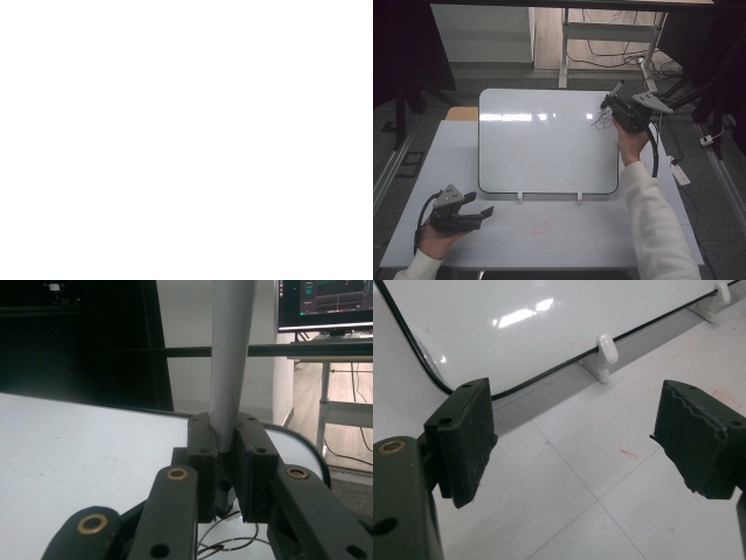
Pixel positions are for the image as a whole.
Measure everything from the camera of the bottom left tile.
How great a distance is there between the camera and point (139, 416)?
183 mm

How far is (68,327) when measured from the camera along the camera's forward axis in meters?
1.244

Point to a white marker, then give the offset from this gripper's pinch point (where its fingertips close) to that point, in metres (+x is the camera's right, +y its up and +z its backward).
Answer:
[231, 367], offset (0.000, 0.023, 0.033)

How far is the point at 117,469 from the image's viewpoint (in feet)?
0.558

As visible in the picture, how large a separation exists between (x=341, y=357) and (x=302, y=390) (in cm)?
224.4

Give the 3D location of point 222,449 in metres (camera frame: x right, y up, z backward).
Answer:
(0.014, -0.011, -0.097)

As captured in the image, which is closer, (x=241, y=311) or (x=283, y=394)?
(x=241, y=311)

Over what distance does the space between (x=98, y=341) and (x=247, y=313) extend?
1383 millimetres

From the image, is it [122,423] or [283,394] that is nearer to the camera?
[122,423]

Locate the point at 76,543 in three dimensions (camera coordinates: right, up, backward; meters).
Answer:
(-0.022, -0.025, -0.052)

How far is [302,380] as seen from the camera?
322.4 centimetres

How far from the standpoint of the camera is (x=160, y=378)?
1722mm

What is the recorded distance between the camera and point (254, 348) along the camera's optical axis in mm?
919

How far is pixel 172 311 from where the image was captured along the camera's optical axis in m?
1.618

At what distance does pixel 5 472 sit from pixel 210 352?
0.911 meters

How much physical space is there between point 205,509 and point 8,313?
1.297m

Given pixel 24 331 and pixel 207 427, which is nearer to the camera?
pixel 207 427

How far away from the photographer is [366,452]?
5.376 feet
